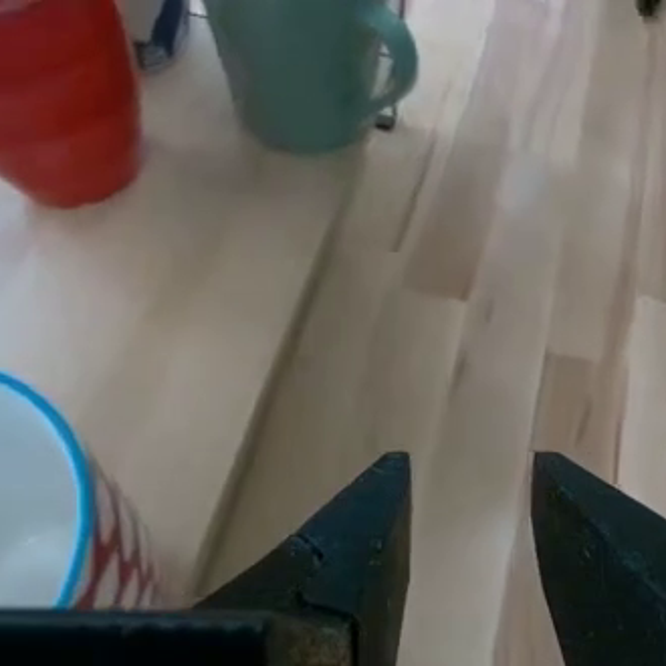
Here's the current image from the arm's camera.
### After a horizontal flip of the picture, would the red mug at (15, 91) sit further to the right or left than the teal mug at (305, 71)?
right

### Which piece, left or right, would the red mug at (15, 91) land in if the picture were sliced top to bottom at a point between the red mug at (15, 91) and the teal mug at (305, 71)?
left

